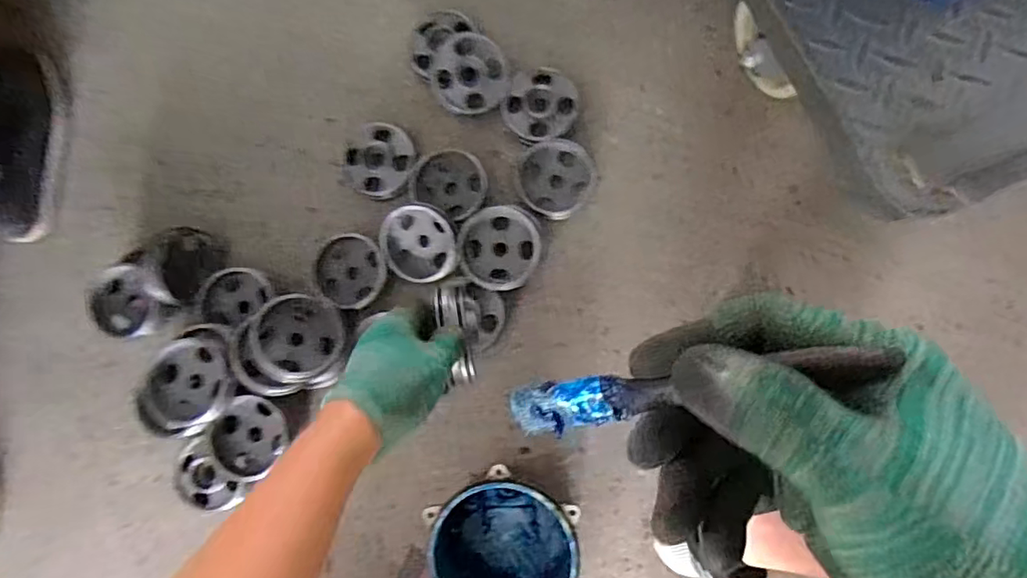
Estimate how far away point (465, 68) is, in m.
0.651
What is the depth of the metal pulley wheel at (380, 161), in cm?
68.6
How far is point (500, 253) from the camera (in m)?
0.607
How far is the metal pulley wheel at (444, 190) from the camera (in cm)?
66.2
